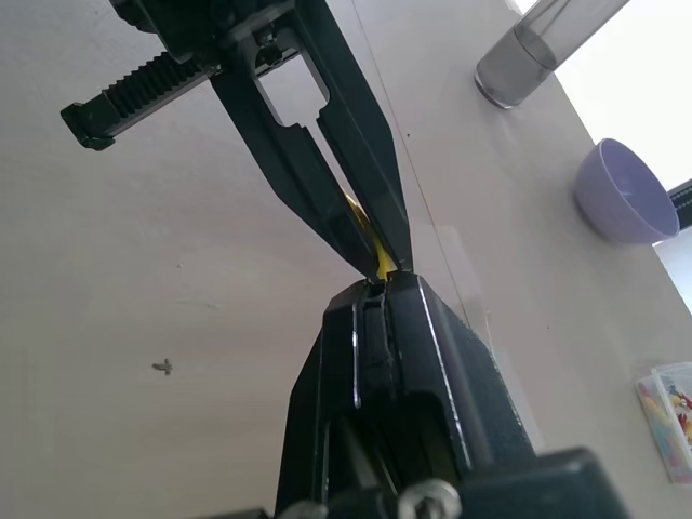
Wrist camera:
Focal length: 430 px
Query: Estimate depth: the spot at (625, 267).
Result: 49.8 cm
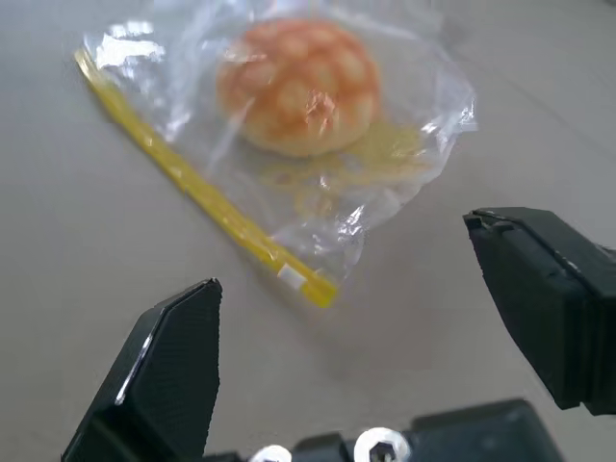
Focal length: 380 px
Query: Estimate depth: the yellow strip at pixel (208, 198).
Result: 17.4 cm
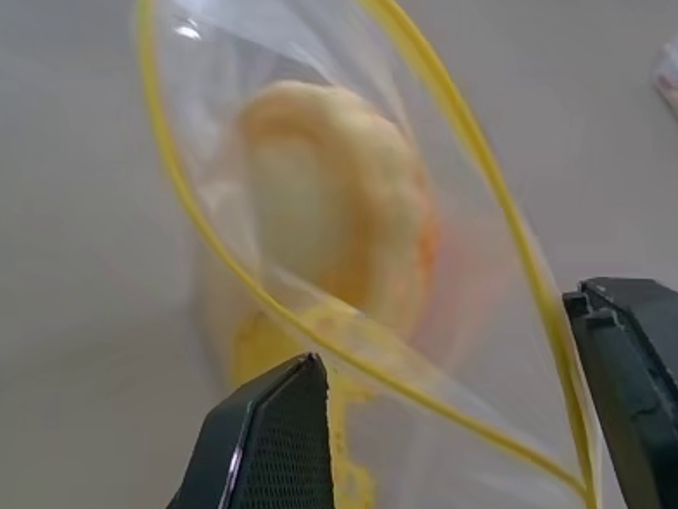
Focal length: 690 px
Query: Estimate depth: the spot at (675, 57).
Result: 42.5 cm
